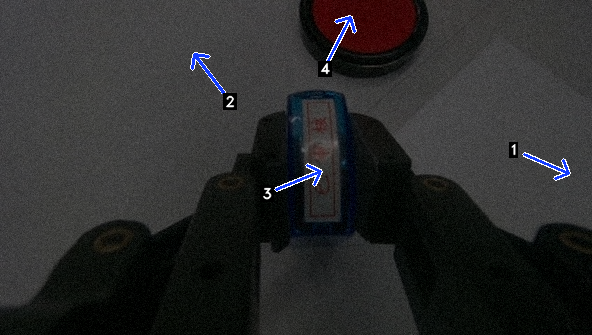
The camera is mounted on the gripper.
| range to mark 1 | 5.8 inches |
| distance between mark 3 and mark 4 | 4.0 inches |
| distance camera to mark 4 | 6.3 inches |
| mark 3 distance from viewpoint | 4.0 inches |
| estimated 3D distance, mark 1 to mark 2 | 7.9 inches |
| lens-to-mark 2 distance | 6.5 inches |
